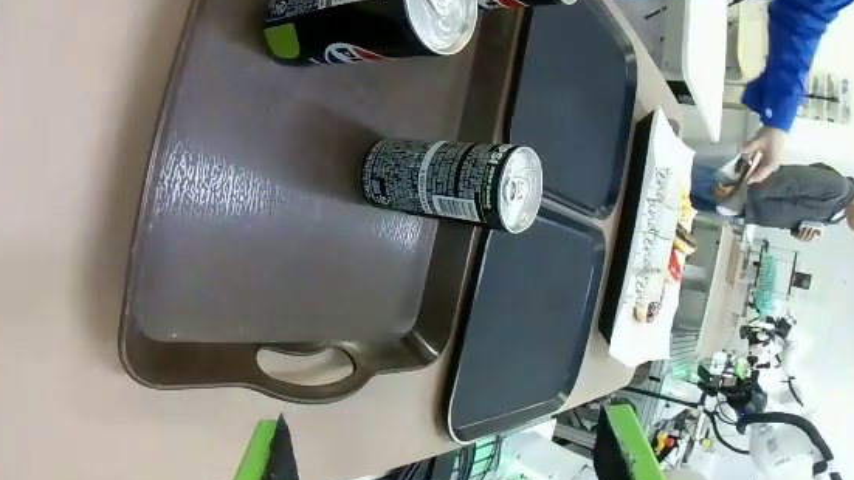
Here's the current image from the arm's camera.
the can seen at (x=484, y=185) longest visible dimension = 11.8 cm
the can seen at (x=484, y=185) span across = 4.4 cm
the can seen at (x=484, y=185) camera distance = 31.1 cm
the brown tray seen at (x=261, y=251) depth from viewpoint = 33.2 cm
